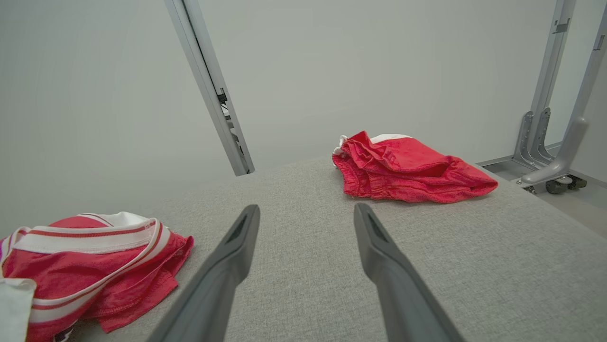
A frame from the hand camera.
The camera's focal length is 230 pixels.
Is the spot at pixel column 324, row 180 located more distant from the camera compared to the spot at pixel column 129, row 303?

Yes.

How far away does the spot at pixel column 457, row 27 sit from the point where this was shot?

Estimated at 25.1 inches.

Please compare the spot at pixel column 428, row 26 and the spot at pixel column 330, row 329 and say which is nearer to the camera.

The spot at pixel column 330, row 329 is closer.

Tell me: the spot at pixel column 81, row 328 or the spot at pixel column 546, row 323, which is nearer the camera?

The spot at pixel column 546, row 323 is the nearer one.

